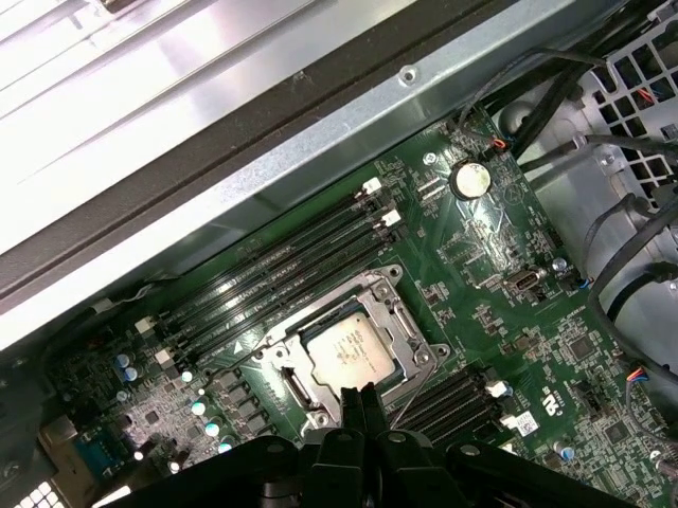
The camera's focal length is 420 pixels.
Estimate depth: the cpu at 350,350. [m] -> 0.242 m.
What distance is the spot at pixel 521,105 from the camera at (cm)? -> Depth: 26.2 cm.
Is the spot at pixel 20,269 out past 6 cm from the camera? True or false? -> true
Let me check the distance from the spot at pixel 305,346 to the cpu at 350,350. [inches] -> Roughly 1.0 in in a straight line.
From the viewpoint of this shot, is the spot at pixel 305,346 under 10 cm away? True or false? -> false
